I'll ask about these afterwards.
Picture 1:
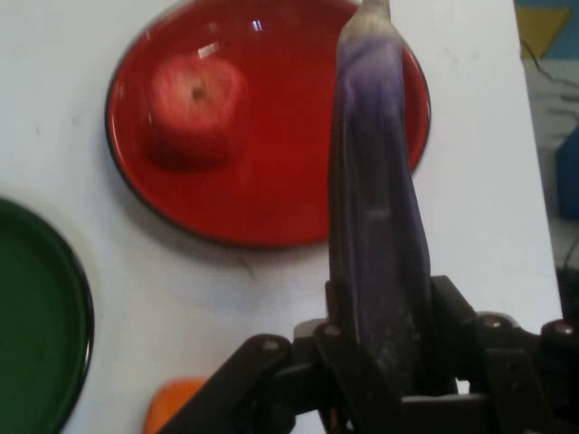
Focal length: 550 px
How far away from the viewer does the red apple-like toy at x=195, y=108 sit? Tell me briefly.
38.3 cm, roughly.
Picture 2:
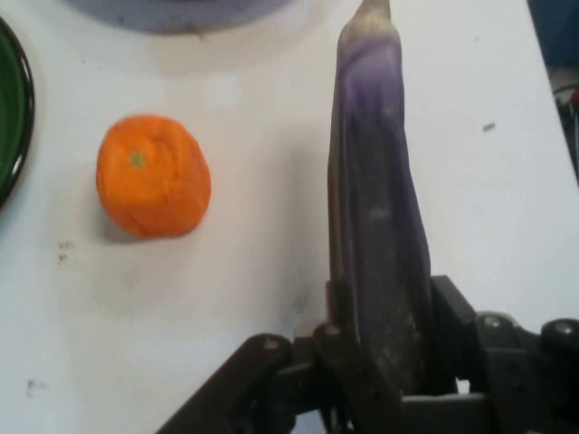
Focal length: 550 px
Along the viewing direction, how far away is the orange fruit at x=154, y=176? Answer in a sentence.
That's 27.9 cm.
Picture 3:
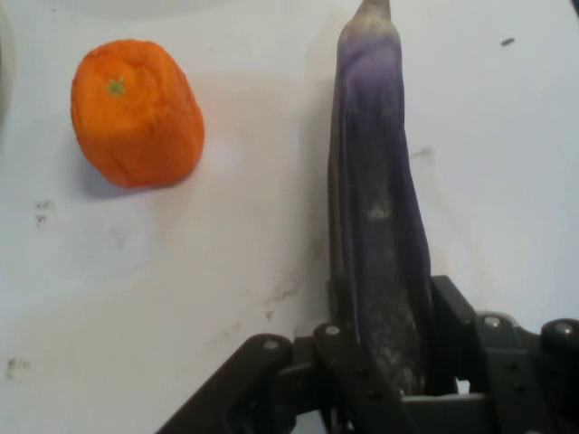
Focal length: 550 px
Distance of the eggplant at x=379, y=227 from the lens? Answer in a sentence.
It's 17.7 cm away.
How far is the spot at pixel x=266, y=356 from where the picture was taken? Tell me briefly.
About 12.7 cm from the camera.
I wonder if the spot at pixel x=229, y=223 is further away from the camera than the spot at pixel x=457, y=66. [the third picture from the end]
no
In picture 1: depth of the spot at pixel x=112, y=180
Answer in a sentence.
It's about 42.5 cm away.
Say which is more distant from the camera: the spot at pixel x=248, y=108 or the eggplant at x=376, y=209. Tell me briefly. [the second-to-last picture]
Probably the spot at pixel x=248, y=108.
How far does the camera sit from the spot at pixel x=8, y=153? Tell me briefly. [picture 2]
31.8 cm from the camera.
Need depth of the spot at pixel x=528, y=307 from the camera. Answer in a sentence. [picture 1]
It's roughly 39.3 cm from the lens.
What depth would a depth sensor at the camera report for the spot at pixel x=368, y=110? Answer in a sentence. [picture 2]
Its depth is about 18.2 cm.
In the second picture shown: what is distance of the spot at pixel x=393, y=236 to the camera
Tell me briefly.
Close to 17.3 cm.
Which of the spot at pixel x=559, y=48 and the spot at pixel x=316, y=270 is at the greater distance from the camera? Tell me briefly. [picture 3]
The spot at pixel x=559, y=48, by depth.
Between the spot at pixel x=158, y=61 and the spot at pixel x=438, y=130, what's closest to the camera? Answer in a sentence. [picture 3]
Pretty sure it's the spot at pixel x=158, y=61.
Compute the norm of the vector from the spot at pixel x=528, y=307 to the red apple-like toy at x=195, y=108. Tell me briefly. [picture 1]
approx 27.5 cm
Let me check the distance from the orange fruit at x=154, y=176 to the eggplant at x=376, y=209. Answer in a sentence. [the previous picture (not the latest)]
It comes to 14.3 cm.
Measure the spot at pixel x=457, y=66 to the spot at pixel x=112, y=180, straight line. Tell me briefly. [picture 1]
About 30.7 cm apart.
